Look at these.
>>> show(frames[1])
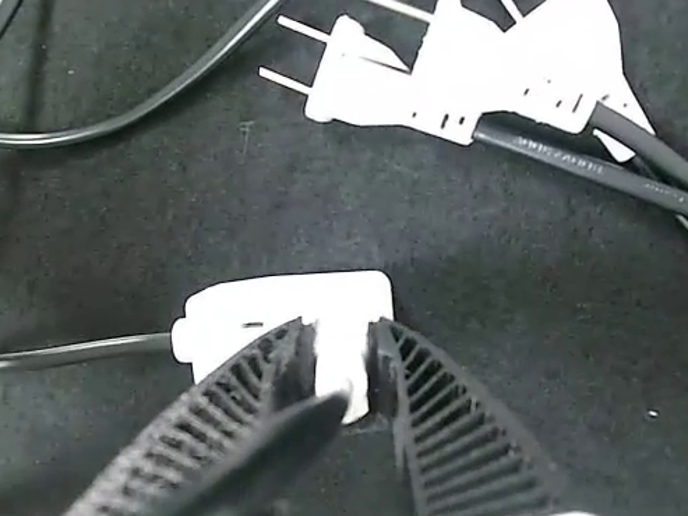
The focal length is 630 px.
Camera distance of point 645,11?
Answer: Its depth is about 134 millimetres.
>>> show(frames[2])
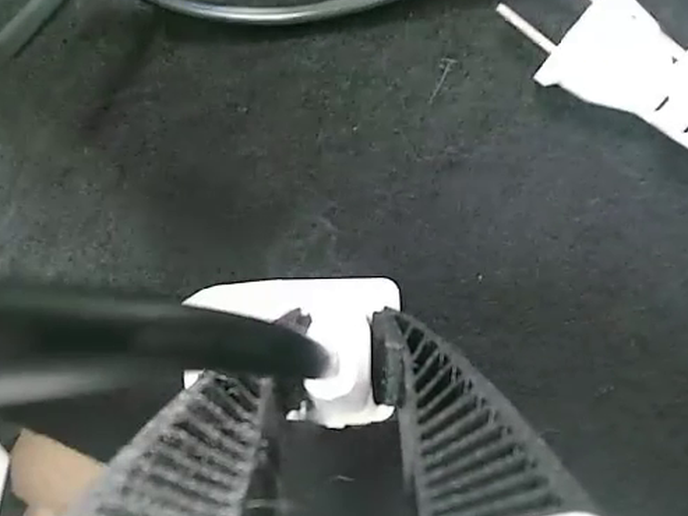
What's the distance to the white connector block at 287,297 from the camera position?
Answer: Around 141 millimetres.
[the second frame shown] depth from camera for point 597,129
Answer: I'd say 119 millimetres.
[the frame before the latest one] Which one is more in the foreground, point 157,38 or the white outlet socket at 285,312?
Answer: It looks like the white outlet socket at 285,312 is nearer.
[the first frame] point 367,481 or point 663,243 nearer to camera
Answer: point 663,243
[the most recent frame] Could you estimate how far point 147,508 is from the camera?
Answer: It's 83 millimetres away.
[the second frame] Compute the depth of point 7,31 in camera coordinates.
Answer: I'd estimate 142 millimetres.
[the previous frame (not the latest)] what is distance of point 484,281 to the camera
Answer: 153 millimetres from the camera.
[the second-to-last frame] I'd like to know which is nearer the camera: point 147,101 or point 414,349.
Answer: Point 414,349, by the look of it.
